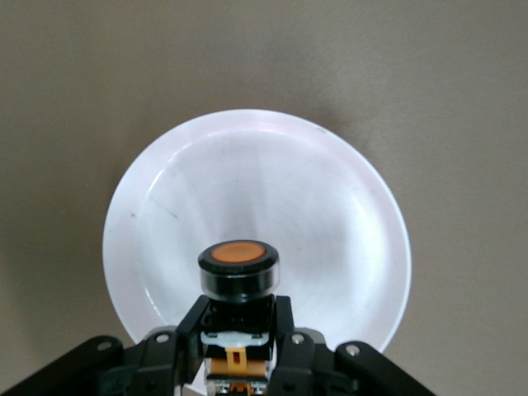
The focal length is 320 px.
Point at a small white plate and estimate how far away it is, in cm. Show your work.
Pixel: (266, 176)
Edges: (105, 222), (406, 233)
Span in pixels = sqrt((406 - 105)^2 + (233 - 222)^2) = 301 px
Real span ≈ 18.1 cm
Distance = focal length * real span / span in pixels = 320 * 18.1 / 301 = 19.2 cm
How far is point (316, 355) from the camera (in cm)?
11.3
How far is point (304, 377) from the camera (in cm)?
9.1
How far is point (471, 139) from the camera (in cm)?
18.1
